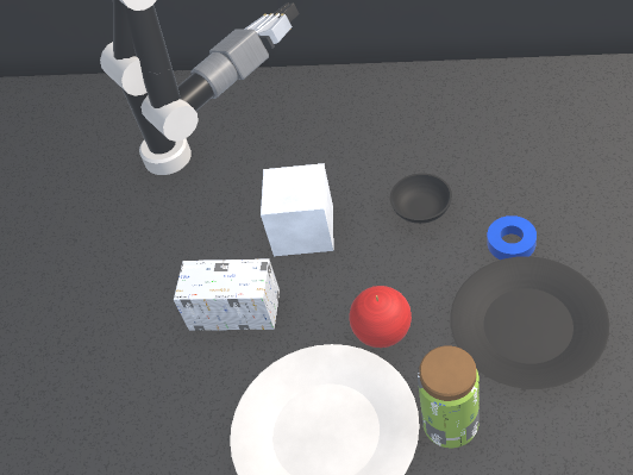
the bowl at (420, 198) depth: 121.1cm
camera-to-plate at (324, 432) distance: 100.1cm
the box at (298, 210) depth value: 111.1cm
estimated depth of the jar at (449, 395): 86.3cm
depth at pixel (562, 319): 104.5cm
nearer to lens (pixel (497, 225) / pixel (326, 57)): pixel (497, 225)
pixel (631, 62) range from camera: 133.0cm
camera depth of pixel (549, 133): 125.8cm
